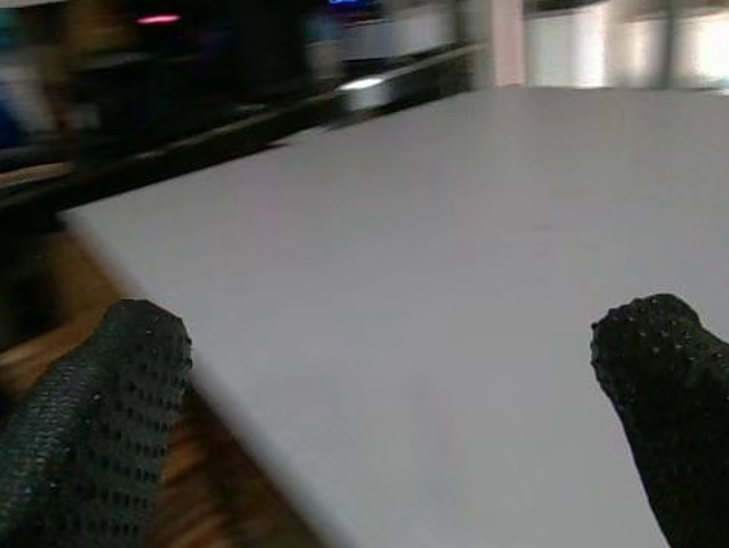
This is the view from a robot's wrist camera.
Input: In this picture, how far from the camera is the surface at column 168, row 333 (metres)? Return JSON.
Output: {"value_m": 0.092}
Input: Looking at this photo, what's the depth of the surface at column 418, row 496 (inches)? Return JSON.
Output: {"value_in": 9.6}
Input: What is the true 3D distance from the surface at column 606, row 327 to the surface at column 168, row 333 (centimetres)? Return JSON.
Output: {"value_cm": 6.8}
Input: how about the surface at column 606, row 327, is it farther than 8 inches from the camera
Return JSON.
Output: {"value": false}
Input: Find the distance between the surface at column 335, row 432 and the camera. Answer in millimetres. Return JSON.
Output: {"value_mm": 288}
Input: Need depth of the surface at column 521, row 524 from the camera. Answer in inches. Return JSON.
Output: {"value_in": 8.8}
